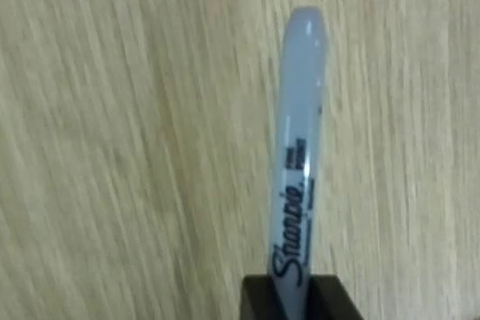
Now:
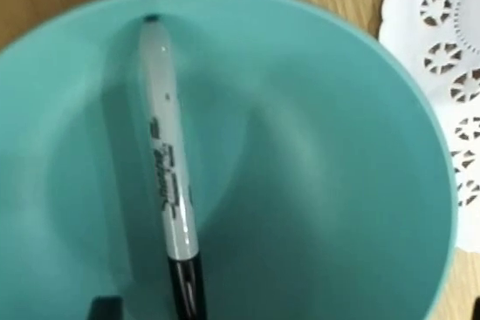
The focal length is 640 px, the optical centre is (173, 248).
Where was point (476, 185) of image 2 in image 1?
out of view
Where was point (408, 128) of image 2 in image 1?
out of view
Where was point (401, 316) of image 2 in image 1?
out of view
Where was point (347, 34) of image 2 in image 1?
out of view
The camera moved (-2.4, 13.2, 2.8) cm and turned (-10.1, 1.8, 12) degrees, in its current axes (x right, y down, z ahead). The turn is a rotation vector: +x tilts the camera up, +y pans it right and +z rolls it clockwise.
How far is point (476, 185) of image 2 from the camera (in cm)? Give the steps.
Match in image 1: out of view, so can't triangulate
Depth by eye: about 26.5 cm
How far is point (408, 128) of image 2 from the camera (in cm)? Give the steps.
Match in image 1: out of view, so can't triangulate
Depth by eye: about 18.6 cm
